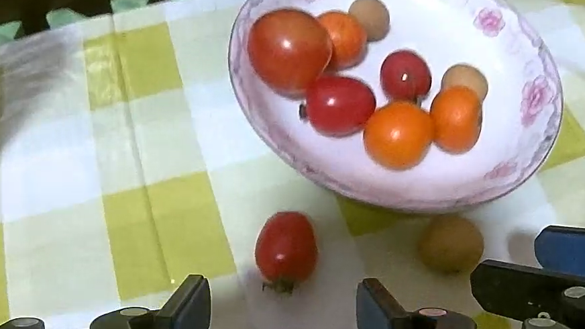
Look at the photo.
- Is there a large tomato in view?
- Yes.
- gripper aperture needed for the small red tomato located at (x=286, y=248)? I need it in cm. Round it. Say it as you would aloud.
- Three centimetres.
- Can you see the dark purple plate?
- No.
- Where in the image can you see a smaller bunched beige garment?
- Not found.
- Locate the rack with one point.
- Rack not found.
